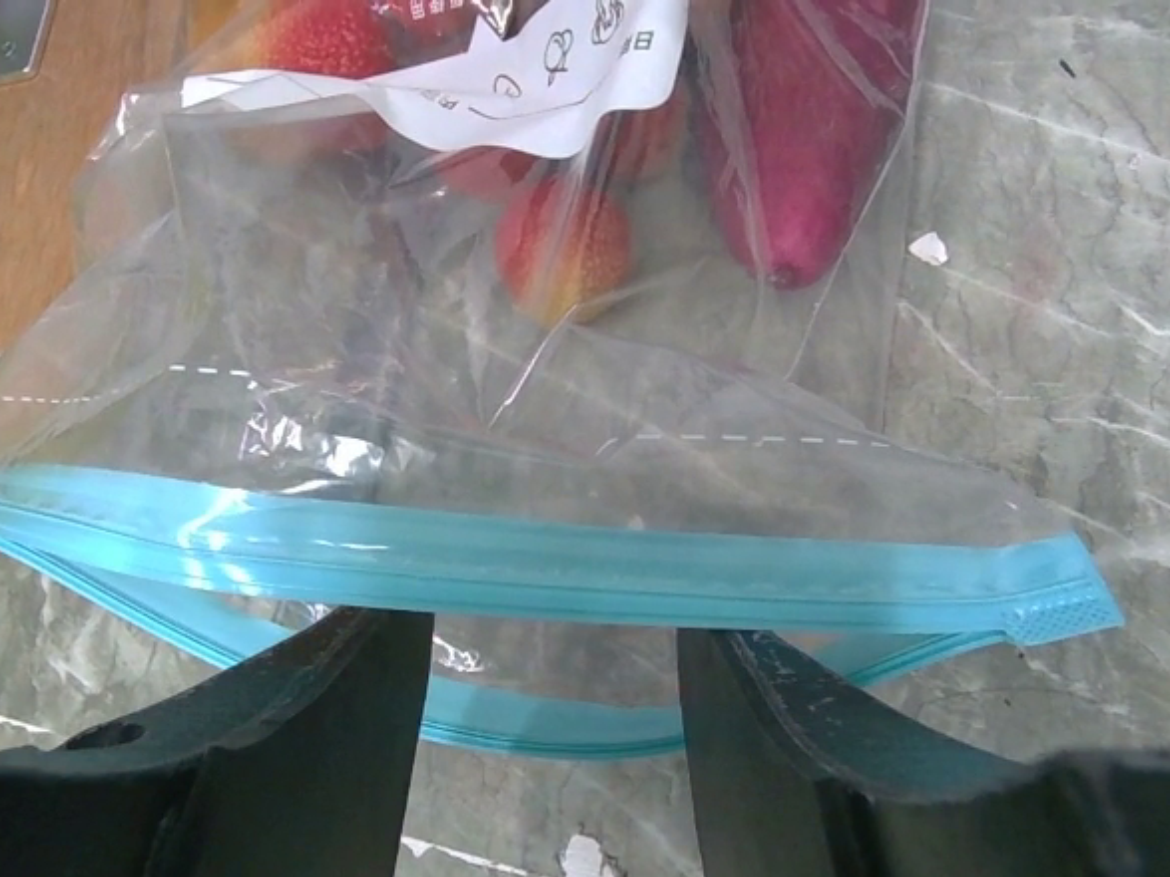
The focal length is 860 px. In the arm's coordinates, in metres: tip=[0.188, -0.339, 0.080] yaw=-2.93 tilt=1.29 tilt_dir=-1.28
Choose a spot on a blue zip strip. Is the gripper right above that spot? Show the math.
Blue zip strip: pixel (383, 553)
Going straight down, the gripper lands at: (634, 656)
Offset right in the image ≈ -0.011 m
Offset up in the image ≈ -0.006 m, ignoring height (the point only appears above the landing spot because of the viewpoint)
Image right, in the arm's axes = (cos(yaw), sin(yaw)) = (cos(-2.93), sin(-2.93)) = (-0.978, -0.210)
Image up, in the arm's axes = (-sin(yaw), cos(yaw)) = (0.210, -0.978)
Move = offset right * image right + offset up * image up = -0.011 * (-0.978, -0.210) + (-0.006) * (0.210, -0.978) = (0.009, 0.008) m
Target = tip + move = (0.188, -0.339) + (0.009, 0.008) = (0.197, -0.331) m
Length of the move = sqrt(0.009^2 + 0.008^2) = 0.012 m
Lined up (within 0.02 m)? 0.012 < 0.02, so yes
